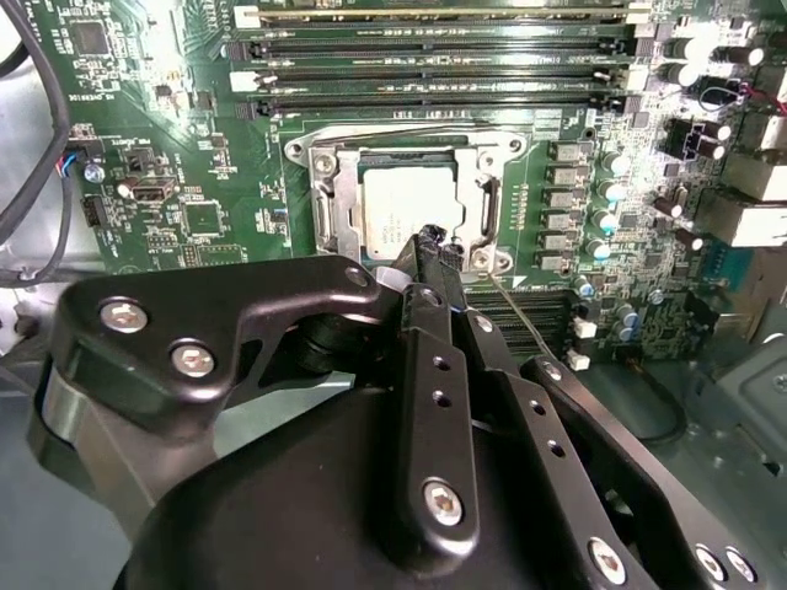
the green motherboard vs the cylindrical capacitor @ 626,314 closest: green motherboard
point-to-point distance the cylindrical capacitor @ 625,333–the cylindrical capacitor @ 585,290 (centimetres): 3.6
